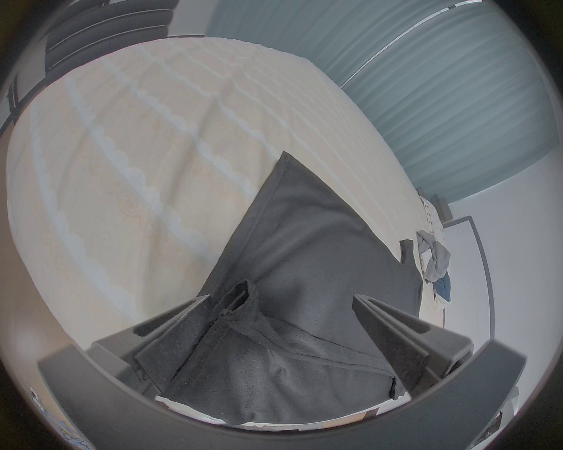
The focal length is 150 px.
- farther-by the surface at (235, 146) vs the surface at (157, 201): 6cm
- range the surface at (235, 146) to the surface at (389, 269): 36cm
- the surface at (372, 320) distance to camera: 7cm
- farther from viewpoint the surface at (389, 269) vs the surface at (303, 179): the surface at (389, 269)
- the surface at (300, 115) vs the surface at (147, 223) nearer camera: the surface at (147, 223)
